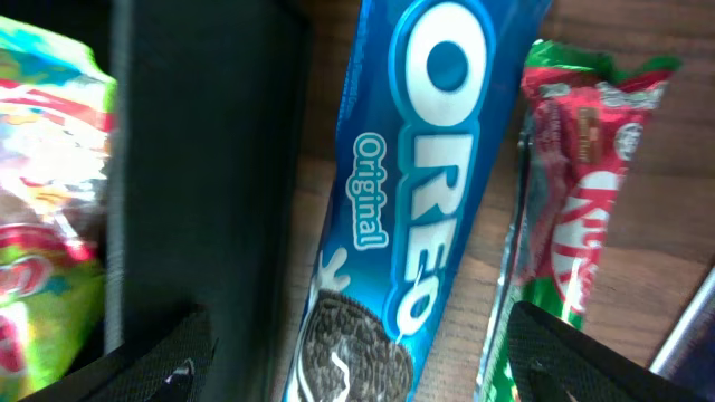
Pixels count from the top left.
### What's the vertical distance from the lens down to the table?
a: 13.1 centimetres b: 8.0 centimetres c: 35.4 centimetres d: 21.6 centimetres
a

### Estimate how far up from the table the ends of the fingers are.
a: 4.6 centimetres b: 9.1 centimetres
a

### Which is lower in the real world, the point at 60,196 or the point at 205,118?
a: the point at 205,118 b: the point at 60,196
b

